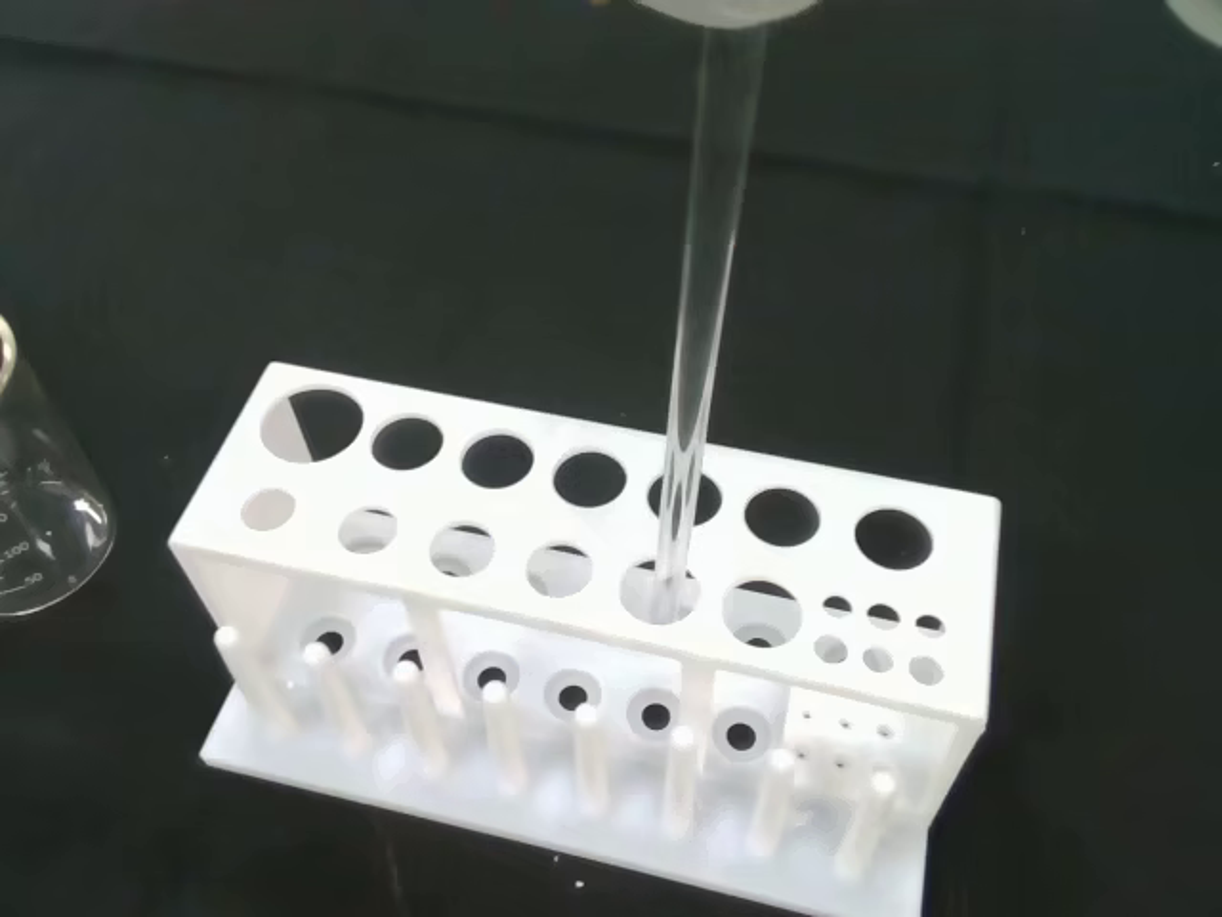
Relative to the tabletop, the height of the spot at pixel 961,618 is 3.6 inches.
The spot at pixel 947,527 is 3.6 inches above the tabletop.
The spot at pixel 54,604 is 0.0 inches above the tabletop.
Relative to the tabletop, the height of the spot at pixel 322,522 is 3.6 inches.
